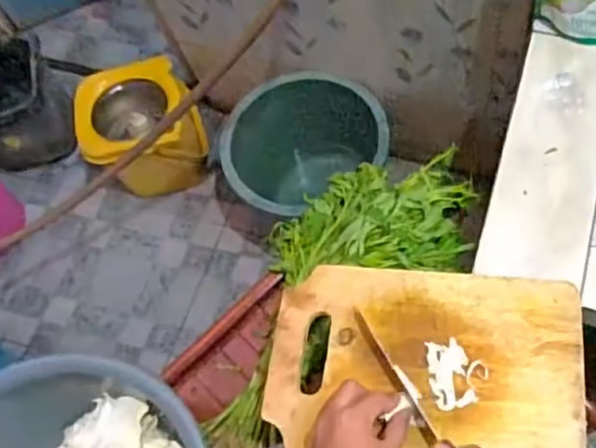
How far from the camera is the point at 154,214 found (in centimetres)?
164.3

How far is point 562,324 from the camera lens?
0.567 meters

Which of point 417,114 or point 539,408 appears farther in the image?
point 417,114

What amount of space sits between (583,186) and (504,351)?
0.298m

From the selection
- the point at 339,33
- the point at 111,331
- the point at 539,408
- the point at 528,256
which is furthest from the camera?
the point at 111,331

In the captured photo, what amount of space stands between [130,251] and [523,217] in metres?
1.109

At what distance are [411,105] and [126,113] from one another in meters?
0.684

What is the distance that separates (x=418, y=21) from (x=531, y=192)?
1.529 ft

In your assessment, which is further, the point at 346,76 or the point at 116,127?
the point at 116,127

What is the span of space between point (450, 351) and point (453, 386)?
0.033 m

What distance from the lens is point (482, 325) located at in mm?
578

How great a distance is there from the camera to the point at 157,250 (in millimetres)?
1639

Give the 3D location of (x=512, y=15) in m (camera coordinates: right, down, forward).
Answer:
(0.348, -0.339, 0.963)

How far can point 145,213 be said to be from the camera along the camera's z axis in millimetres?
1639

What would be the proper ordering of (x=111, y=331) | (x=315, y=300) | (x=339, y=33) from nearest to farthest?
(x=315, y=300), (x=339, y=33), (x=111, y=331)

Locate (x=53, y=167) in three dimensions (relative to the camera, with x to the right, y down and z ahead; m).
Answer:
(-0.641, -0.155, 1.784)

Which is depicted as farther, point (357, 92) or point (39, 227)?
point (39, 227)

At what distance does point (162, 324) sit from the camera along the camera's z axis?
1536mm

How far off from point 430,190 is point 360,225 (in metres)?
0.120

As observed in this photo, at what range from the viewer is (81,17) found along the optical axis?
1.761 meters

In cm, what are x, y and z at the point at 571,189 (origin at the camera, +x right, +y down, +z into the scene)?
(34.8, -4.4, 74.8)

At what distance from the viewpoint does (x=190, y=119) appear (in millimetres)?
1578

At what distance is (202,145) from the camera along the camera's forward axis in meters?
1.612
